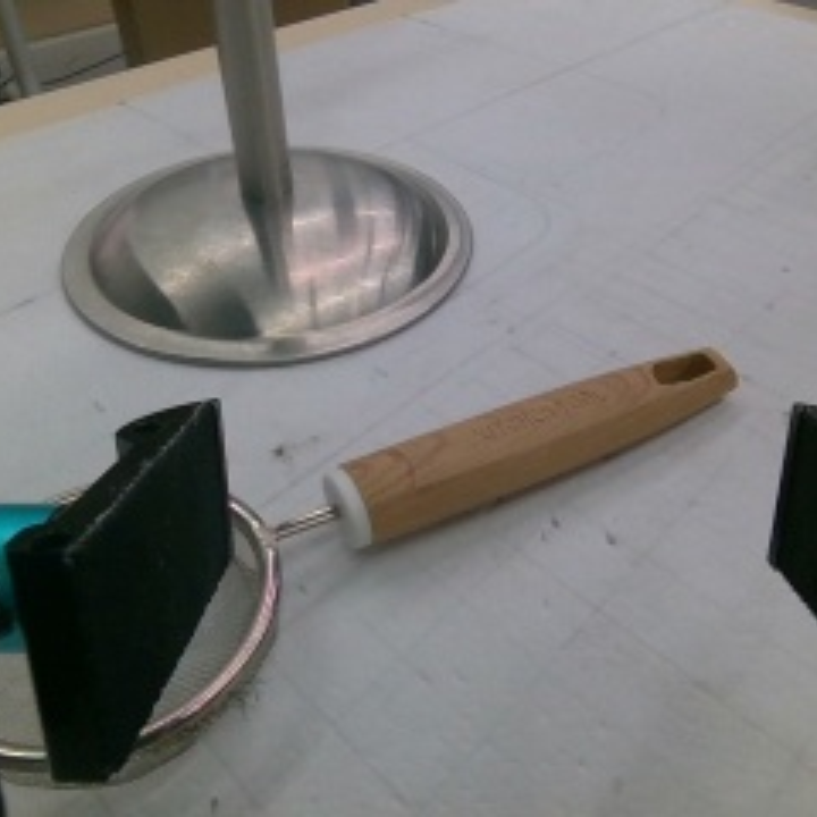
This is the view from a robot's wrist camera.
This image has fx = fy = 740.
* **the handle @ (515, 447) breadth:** 0.021 meters
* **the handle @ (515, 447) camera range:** 0.182 meters
